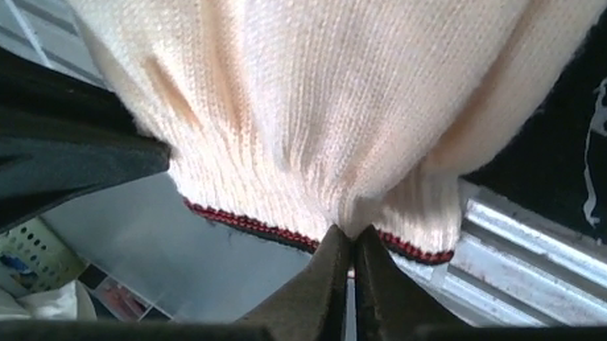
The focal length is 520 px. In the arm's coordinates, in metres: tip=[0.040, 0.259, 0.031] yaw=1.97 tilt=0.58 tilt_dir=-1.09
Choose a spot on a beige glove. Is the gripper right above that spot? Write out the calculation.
Beige glove: pixel (338, 21)
Where the gripper would land: (393, 184)
Offset right in the image ~ -0.002 m
Offset up in the image ~ 0.072 m
Image right, in the arm's axes = (cos(yaw), sin(yaw)) = (cos(1.97), sin(1.97)) = (-0.389, 0.921)
Image up, in the arm's axes = (-sin(yaw), cos(yaw)) = (-0.921, -0.389)
Move = offset right * image right + offset up * image up = -0.002 * (-0.389, 0.921) + 0.072 * (-0.921, -0.389) = (-0.066, -0.030) m
New position = tip + move = (0.040, 0.259) + (-0.066, -0.030) = (-0.026, 0.229) m
Distance to move = sqrt((-0.066)**2 + (-0.030)**2) = 0.072 m
Lined up (within 0.02 m)? 0.072 >= 0.02, so no
